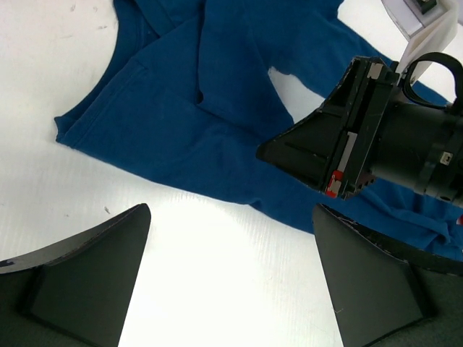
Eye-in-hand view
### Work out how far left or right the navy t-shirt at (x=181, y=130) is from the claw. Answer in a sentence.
Lining my fingers up with the navy t-shirt at (x=181, y=130) takes a sideways move of 50 mm to the left.

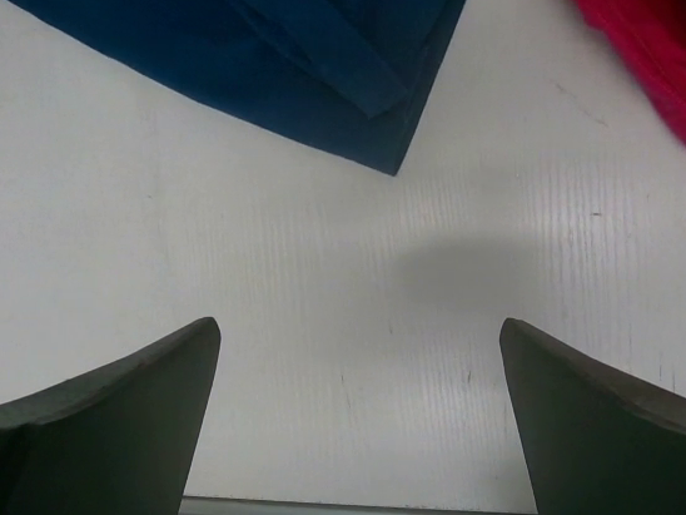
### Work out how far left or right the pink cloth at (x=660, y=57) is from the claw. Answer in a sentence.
Lining my fingers up with the pink cloth at (x=660, y=57) takes a sideways move of 153 mm to the right.

